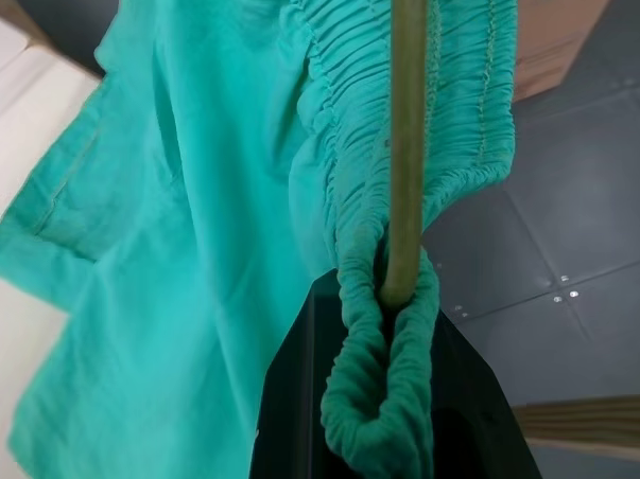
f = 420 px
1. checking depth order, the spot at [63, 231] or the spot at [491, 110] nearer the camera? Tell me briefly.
The spot at [491, 110], I think.
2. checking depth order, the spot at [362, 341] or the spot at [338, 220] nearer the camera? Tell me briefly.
The spot at [362, 341], I think.
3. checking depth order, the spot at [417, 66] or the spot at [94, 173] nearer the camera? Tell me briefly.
The spot at [417, 66], I think.
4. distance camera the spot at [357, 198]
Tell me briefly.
Roughly 88 mm from the viewpoint.
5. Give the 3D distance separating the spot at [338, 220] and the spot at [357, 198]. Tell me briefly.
Just about 7 mm.
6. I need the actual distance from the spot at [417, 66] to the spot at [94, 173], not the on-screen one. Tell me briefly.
~236 mm
